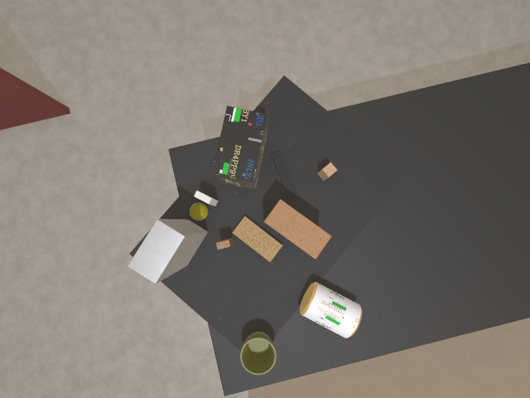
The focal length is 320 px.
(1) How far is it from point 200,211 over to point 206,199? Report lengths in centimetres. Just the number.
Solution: 5.9
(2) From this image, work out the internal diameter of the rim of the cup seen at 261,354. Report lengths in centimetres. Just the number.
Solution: 6.6
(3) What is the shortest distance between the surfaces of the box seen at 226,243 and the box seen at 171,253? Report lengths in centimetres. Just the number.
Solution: 3.5
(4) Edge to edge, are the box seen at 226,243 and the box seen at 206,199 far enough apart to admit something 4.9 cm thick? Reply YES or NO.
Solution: YES.
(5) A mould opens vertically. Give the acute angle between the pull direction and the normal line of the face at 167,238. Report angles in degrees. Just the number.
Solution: 0
